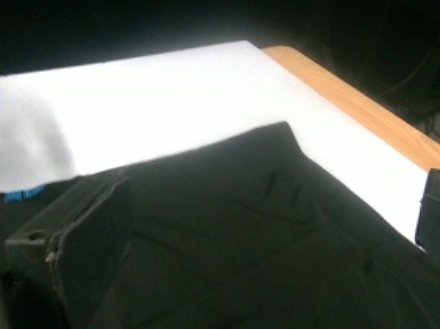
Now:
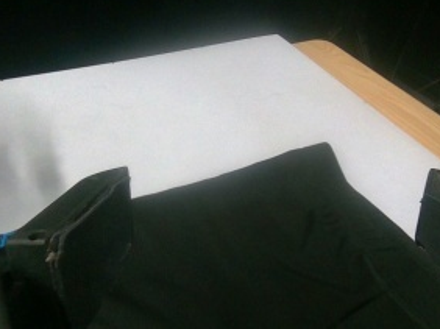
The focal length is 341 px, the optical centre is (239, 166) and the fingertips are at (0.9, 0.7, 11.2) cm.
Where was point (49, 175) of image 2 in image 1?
[53, 150]
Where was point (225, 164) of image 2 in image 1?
[205, 139]
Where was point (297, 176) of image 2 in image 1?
[261, 148]
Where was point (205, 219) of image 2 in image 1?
[188, 178]
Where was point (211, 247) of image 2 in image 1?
[194, 197]
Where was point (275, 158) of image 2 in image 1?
[244, 134]
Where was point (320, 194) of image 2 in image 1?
[280, 160]
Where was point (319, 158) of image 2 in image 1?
[279, 133]
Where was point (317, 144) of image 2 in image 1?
[278, 123]
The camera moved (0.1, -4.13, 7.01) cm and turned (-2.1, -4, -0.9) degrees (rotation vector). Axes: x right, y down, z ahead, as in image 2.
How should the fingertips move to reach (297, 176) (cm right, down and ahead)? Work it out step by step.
Same point in image 1: (261, 148)
Lens distortion: small
Corrected for the turn = (261, 148) rotated by (2.1, 4, 0.9) degrees = (286, 136)
Parallax in y = 136 - 176 = -40 px
Pixels from centre = 136 - 166 = -30 px
Depth = (focal length × move down - pixels from centre × move ahead) / parallax = (341 × (-4.13) - (-30) × 7.01) / (-40) = (-1408.33 - (-210.3)) / (-40) = -1198.03 / (-40) = 30.0 cm
Right of the camera = (x - centre x) × depth / focal length = (297 - 239) × 30.0 / 341 = 5.1 cm
Down from the camera = (y - centre y) × depth / focal length = (176 - 166) × 30.0 / 341 = 0.9 cm
From the fingertips = (right, down, depth) - fingertips = (5.1, 0.9, 30.0) - (0.9, 0.7, 11.2) = (4.2, 0.2, 18.8) cm
Between the fingers? no
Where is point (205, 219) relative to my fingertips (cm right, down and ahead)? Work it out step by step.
Same point in image 1: (188, 178)
Lens distortion: small
Corrected for the turn = (188, 178) rotated by (2.1, 4, 0.9) degrees = (212, 165)
Parallax in y = 165 - 219 = -54 px
Pixels from centre = 165 - 166 = -1 px
Depth = (focal length × move down - pixels from centre × move ahead) / parallax = (341 × (-4.13) - (-1) × 7.01) / (-54) = (-1408.33 - (-7.01)) / (-54) = -1401.32 / (-54) = 26.0 cm
Right of the camera = (x - centre x) × depth / focal length = (205 - 239) × 26.0 / 341 = -2.6 cm
Down from the camera = (y - centre y) × depth / focal length = (219 - 166) × 26.0 / 341 = 4.0 cm
From the fingertips = (right, down, depth) - fingertips = (-2.6, 4.0, 26.0) - (0.9, 0.7, 11.2) = (-3.5, 3.3, 14.8) cm
Between the fingers? no
